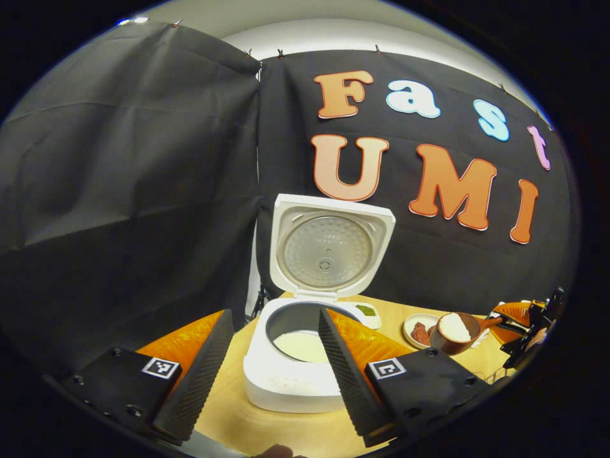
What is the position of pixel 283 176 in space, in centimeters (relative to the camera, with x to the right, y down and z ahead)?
(-9.9, -29.3, 96.4)

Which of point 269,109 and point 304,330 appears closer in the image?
point 304,330

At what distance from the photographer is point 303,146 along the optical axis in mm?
896

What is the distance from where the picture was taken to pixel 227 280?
36.57 inches

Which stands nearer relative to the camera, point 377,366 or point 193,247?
point 377,366

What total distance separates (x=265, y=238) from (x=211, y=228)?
367 millimetres

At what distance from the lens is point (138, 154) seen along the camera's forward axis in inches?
15.11

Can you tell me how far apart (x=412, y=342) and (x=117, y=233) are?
879mm

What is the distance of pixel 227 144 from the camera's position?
0.751 metres

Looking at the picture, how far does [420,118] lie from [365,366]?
35.40 inches

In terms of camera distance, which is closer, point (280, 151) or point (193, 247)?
point (193, 247)

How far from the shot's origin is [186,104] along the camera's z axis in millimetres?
494

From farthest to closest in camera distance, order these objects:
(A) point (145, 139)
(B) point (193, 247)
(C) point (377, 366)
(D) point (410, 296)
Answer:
(D) point (410, 296) → (B) point (193, 247) → (A) point (145, 139) → (C) point (377, 366)

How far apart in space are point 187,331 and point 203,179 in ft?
2.290

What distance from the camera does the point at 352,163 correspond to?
78.5 cm

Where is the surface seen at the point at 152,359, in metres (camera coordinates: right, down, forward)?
(-0.066, 0.068, 0.054)

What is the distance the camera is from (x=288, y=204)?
36.0 centimetres

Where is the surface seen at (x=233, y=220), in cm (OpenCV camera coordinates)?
(-32.7, -4.6, 89.0)

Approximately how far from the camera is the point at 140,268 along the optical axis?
44.9cm

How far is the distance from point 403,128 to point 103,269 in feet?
3.738

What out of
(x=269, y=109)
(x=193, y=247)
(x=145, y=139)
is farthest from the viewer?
(x=269, y=109)

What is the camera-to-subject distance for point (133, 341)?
40.1 centimetres

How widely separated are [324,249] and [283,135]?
0.776 metres
